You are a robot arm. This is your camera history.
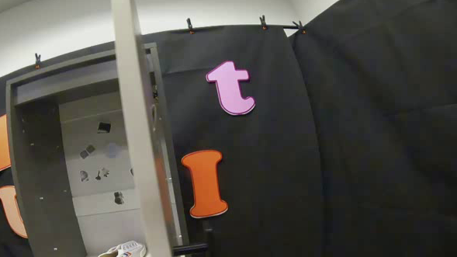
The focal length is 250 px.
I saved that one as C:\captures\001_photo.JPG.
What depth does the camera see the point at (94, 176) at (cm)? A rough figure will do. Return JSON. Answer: {"estimate_cm": 66}
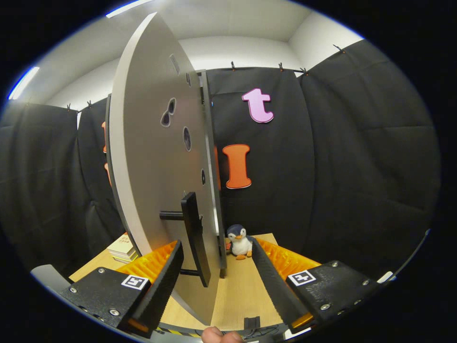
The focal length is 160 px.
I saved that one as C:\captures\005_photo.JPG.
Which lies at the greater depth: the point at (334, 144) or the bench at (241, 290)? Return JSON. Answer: {"estimate": "point at (334, 144)"}
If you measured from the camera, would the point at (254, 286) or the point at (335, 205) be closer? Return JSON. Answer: {"estimate": "point at (254, 286)"}
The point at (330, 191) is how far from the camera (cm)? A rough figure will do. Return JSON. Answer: {"estimate_cm": 79}
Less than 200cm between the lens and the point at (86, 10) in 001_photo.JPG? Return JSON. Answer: {"estimate": true}
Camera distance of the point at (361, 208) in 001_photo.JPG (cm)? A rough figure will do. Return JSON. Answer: {"estimate_cm": 85}
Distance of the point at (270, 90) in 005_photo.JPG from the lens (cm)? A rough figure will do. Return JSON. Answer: {"estimate_cm": 83}
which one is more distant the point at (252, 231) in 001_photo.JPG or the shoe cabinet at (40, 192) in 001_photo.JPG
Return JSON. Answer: {"estimate": "point at (252, 231) in 001_photo.JPG"}
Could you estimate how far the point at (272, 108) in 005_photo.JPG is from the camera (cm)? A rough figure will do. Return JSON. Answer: {"estimate_cm": 84}
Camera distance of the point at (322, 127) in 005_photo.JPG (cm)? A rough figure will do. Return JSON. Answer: {"estimate_cm": 79}
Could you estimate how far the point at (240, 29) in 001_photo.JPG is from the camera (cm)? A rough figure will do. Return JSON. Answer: {"estimate_cm": 110}
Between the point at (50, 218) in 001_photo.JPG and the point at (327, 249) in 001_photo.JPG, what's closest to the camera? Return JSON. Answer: {"estimate": "point at (50, 218) in 001_photo.JPG"}
